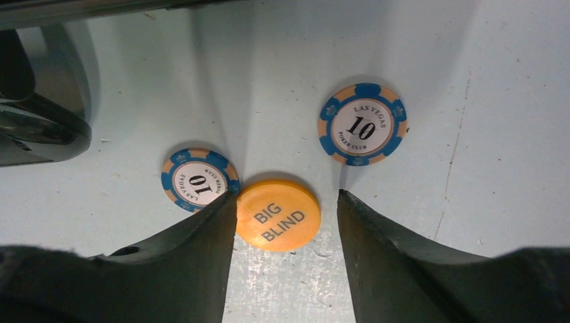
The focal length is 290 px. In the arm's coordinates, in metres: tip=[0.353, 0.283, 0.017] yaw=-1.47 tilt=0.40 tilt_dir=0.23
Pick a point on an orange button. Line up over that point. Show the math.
Orange button: pixel (277, 204)
Spot straight below the gripper: (286, 195)
Offset right in the picture ~ -0.003 m
Offset up in the picture ~ -0.005 m
Picture right, in the arm's axes = (cos(yaw), sin(yaw)) = (cos(-1.47), sin(-1.47)) = (0.101, -0.995)
Picture up, in the arm's axes = (-sin(yaw), cos(yaw)) = (0.995, 0.101)
Move = offset right * picture right + offset up * picture up = -0.003 * (0.101, -0.995) + (-0.005) * (0.995, 0.101) = (-0.005, 0.002) m
Goal = tip + move = (0.353, 0.283) + (-0.005, 0.002) = (0.348, 0.285) m
Distance to move = sqrt((-0.005)**2 + 0.002**2) = 0.005 m
Lined up already (within 0.02 m)? 0.005 < 0.02, so yes
